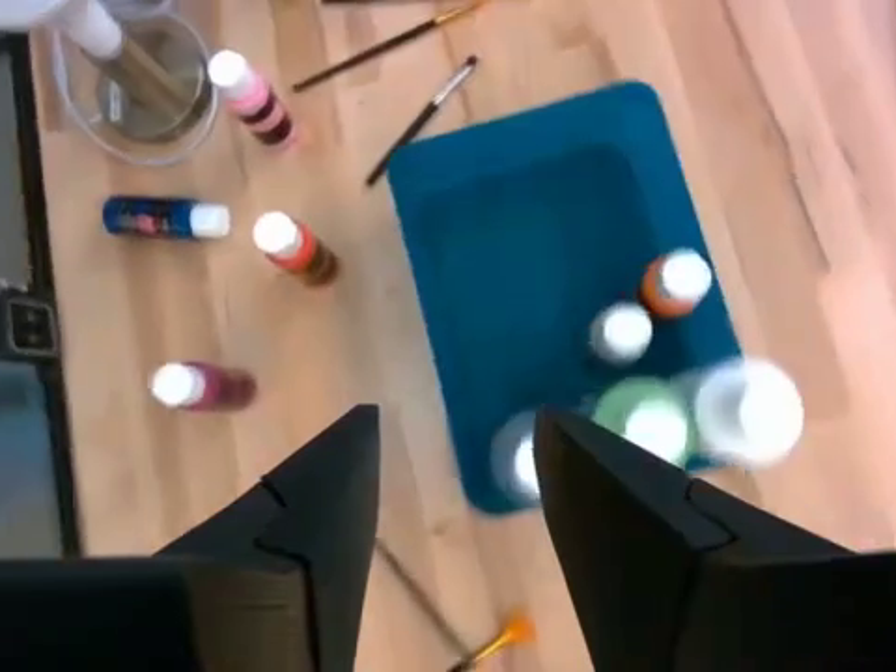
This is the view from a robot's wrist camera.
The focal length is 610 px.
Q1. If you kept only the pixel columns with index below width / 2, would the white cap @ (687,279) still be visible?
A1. no

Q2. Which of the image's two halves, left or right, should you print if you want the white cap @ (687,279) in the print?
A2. right

